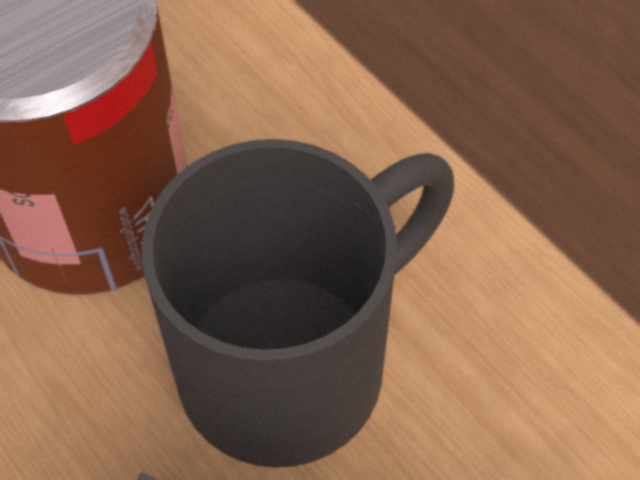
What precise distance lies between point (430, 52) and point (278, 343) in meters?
1.113

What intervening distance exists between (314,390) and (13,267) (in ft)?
0.433

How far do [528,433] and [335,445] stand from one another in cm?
6.4

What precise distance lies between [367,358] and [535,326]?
91mm

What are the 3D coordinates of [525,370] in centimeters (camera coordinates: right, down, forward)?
(6.9, 4.4, 37.9)

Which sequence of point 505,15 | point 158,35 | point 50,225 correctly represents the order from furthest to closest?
1. point 505,15
2. point 50,225
3. point 158,35

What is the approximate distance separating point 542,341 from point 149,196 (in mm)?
142

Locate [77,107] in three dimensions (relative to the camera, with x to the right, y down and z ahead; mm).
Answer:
(-66, -36, 304)

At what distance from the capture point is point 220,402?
0.323 metres

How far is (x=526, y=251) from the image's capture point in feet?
1.320

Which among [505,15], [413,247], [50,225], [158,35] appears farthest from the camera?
[505,15]

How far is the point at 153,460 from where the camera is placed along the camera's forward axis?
363 mm

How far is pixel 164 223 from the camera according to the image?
0.317 meters

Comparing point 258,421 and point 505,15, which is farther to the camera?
point 505,15

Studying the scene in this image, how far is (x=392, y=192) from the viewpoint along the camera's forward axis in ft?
1.078

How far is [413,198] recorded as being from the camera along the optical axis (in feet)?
1.357

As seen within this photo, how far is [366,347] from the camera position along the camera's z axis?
31.2 centimetres

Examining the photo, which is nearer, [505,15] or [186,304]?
[186,304]

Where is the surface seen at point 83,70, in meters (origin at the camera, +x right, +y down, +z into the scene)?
(-0.064, -0.046, 0.304)

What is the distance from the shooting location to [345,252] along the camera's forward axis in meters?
0.358

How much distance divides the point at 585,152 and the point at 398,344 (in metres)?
1.037

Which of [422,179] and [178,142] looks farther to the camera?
[178,142]

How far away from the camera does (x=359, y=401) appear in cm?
34.3
